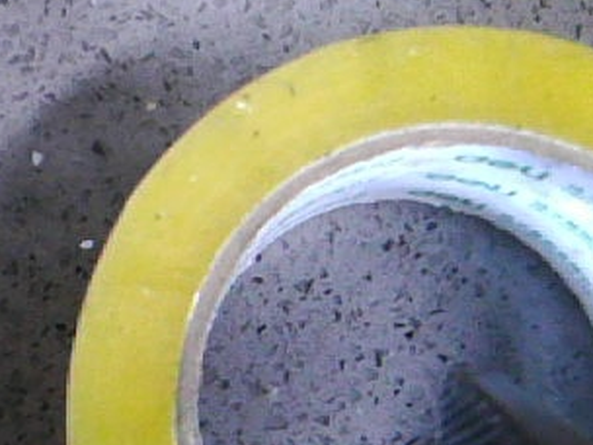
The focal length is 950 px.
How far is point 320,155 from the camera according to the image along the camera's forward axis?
14.1 cm

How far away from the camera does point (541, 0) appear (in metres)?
0.198

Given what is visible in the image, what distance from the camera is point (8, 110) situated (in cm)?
18.9

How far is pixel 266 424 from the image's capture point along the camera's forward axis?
184mm

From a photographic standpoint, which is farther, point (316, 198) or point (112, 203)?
point (112, 203)

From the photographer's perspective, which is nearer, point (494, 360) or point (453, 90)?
point (453, 90)

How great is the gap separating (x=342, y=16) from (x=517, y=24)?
0.114ft

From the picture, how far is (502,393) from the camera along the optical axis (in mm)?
105

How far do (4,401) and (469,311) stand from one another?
9.0 cm

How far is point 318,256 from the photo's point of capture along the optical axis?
0.189 meters

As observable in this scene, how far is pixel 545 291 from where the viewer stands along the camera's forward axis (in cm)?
18.9

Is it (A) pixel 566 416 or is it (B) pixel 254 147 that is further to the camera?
(A) pixel 566 416

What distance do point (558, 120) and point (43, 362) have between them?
10.3 centimetres

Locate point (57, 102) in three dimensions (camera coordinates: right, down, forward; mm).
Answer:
(-49, -24, 190)

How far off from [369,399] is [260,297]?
0.028 m

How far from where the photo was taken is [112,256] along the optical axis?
135 millimetres

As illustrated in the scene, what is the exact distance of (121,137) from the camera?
189mm

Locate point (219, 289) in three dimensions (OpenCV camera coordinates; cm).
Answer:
(-1.1, 1.0, 13.7)

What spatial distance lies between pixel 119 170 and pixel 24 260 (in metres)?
0.026

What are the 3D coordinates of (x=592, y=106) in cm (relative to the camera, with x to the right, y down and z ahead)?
(4.3, -1.7, 14.6)

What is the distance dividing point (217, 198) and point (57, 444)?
0.230 ft
